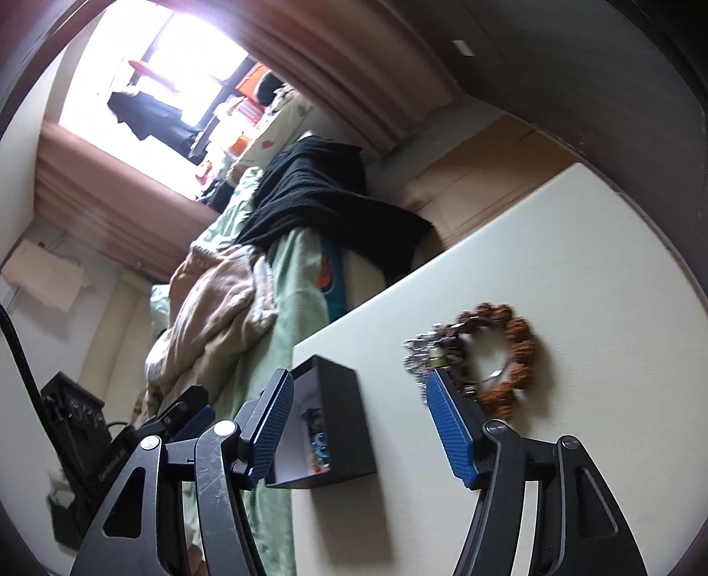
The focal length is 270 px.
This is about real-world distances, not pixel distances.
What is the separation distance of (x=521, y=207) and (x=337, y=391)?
0.818ft

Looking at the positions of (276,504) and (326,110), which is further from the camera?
(326,110)

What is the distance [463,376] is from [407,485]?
4.06 inches

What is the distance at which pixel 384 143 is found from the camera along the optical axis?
4.244ft

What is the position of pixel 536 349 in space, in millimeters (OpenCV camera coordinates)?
(129, 32, 167)

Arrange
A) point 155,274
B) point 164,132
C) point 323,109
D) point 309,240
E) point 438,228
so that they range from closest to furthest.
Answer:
point 309,240 → point 438,228 → point 323,109 → point 164,132 → point 155,274

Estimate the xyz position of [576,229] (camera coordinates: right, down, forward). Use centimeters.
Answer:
(18.2, -6.3, 16.7)

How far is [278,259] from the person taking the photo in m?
0.61

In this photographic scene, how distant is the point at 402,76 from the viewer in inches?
39.66

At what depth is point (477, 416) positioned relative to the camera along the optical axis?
3.22 inches

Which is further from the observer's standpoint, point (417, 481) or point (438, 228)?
point (438, 228)

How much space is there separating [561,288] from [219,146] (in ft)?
6.33

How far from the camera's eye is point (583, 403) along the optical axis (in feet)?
0.41

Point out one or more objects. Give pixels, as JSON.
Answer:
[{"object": "silver chain", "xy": [418, 350]}]

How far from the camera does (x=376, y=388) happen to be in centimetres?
26.0

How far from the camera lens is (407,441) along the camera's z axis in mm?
211

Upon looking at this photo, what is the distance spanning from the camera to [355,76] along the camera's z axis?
3.282 feet

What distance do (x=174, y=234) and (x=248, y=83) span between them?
4.397 feet
